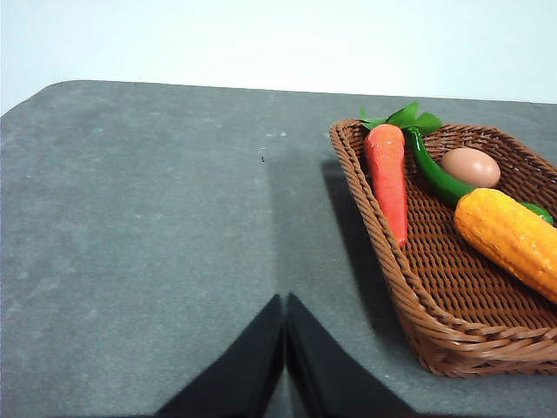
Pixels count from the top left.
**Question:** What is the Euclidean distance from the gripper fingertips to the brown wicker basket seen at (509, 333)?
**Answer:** 12.9 centimetres

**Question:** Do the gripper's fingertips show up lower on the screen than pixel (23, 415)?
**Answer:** no

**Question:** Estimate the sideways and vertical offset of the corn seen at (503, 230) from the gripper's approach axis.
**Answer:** right: 16.1 centimetres, down: 4.7 centimetres

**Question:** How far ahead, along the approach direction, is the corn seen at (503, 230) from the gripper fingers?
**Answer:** 16.6 centimetres

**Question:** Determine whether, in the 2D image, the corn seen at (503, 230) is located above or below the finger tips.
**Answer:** above

